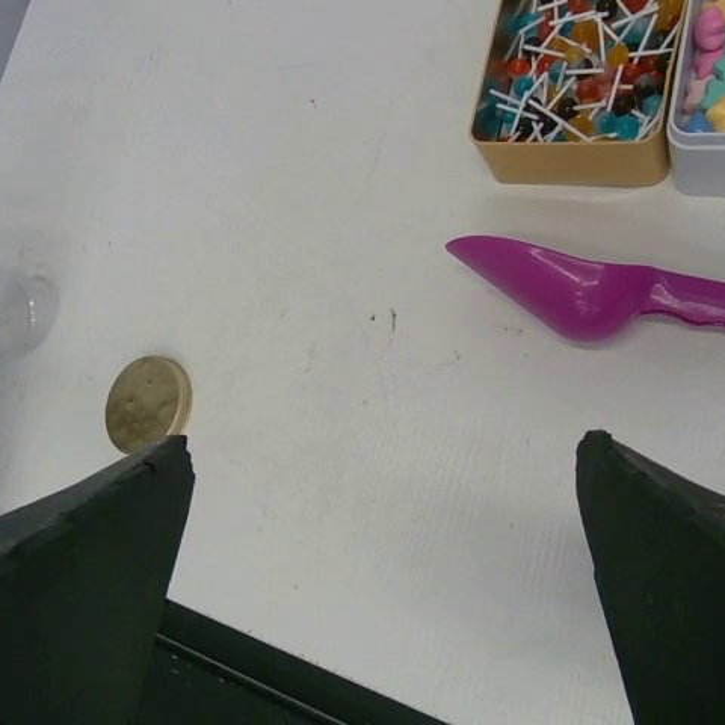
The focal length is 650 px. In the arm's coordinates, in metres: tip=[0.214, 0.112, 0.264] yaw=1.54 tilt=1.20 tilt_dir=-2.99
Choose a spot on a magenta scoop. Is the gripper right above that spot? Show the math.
Magenta scoop: pixel (585, 295)
Where the gripper would land: (584, 509)
Gap right in the image ≈ 0.019 m
Gap up in the image ≈ 0.110 m
Image right, in the arm's axes = (cos(yaw), sin(yaw)) = (cos(1.54), sin(1.54)) = (0.031, 1.000)
Image up, in the arm's axes = (-sin(yaw), cos(yaw)) = (-1.000, 0.031)
Move = gap right · image right + gap up · image up = 0.019 · (0.031, 1.000) + 0.110 · (-1.000, 0.031) = (-0.109, 0.022) m
Goal = tip + move = (0.214, 0.112) + (-0.109, 0.022) = (0.105, 0.134) m
Length of the move = √((-0.109)² + 0.022²) = 0.111 m
Lined up (within 0.02 m)? 0.111 ≥ 0.02, so no
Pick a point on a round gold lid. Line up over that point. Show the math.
Round gold lid: pixel (148, 401)
Where the gripper would land: (584, 509)
Gap right in the image ≈ -0.332 m
Gap up in the image ≈ 0.097 m
Image right, in the arm's axes = (cos(yaw), sin(yaw)) = (cos(1.54), sin(1.54)) = (0.031, 1.000)
Image up, in the arm's axes = (-sin(yaw), cos(yaw)) = (-1.000, 0.031)
Move = gap right · image right + gap up · image up = -0.332 · (0.031, 1.000) + 0.097 · (-1.000, 0.031) = (-0.107, -0.329) m
Goal = tip + move = (0.214, 0.112) + (-0.107, -0.329) = (0.107, -0.217) m
Length of the move = √((-0.107)² + (-0.329)²) = 0.346 m
Already lined up (within 0.02 m)? 0.346 ≥ 0.02, so no
